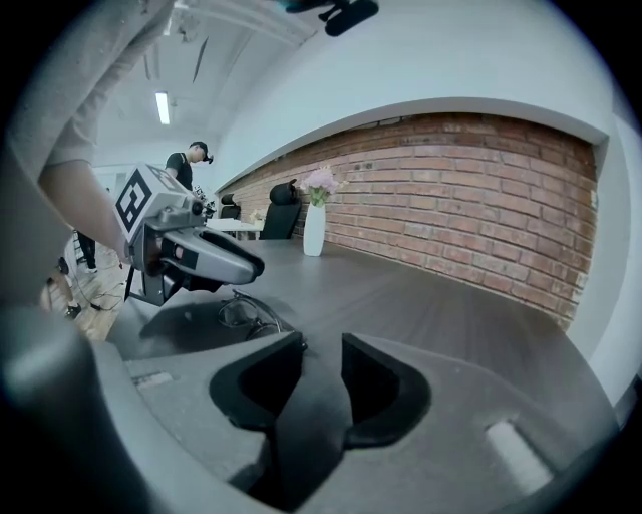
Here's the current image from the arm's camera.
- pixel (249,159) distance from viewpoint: 151.0 cm
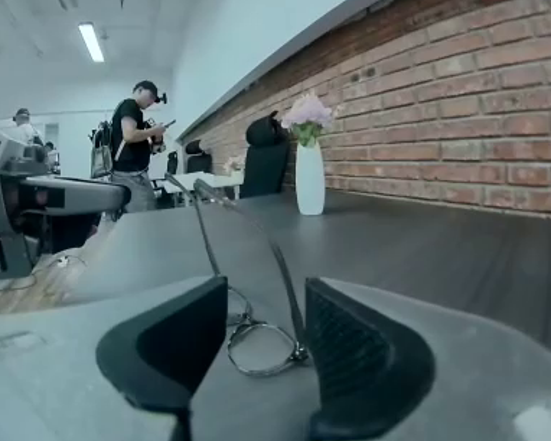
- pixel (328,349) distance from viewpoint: 9.8 cm
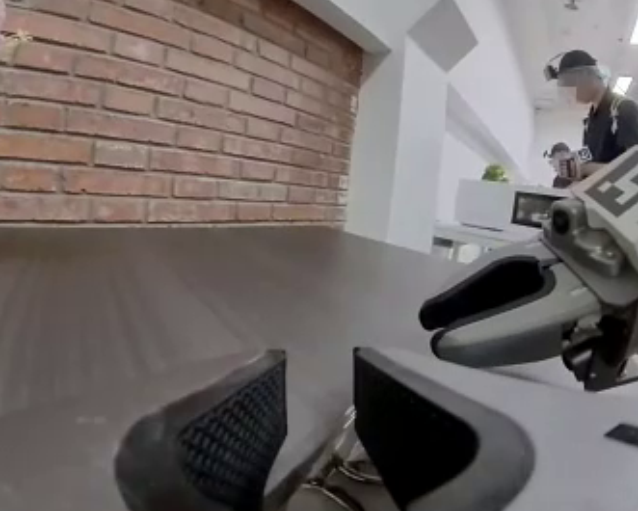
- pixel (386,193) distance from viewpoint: 101.8 cm
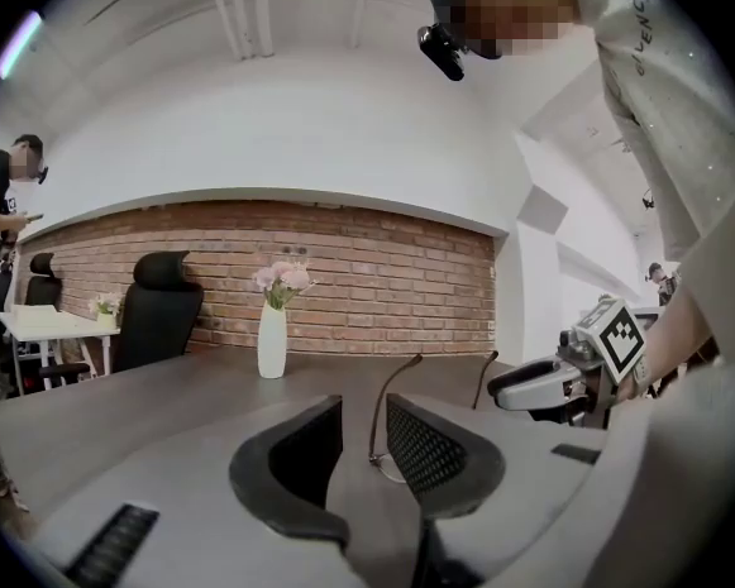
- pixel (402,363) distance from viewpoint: 70.9 cm
